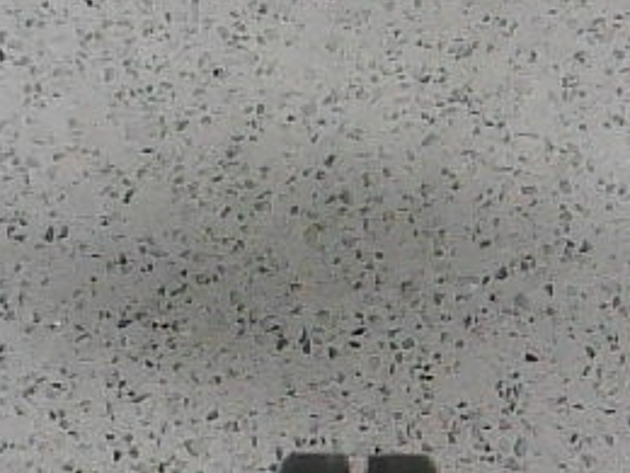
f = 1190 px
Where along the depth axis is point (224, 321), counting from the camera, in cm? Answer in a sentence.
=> Point (224, 321) has a depth from the camera of 27.5 centimetres.
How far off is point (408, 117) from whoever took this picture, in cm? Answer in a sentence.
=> The range from the camera to point (408, 117) is 28.9 centimetres.
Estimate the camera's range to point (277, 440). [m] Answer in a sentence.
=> Point (277, 440) sits 0.266 metres from the camera.
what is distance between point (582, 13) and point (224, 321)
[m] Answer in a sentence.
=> The distance separating point (582, 13) and point (224, 321) is roughly 0.117 metres.
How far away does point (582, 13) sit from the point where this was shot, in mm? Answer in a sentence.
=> In this image, the depth of point (582, 13) is roughly 295 millimetres.
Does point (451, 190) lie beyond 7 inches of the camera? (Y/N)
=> Y
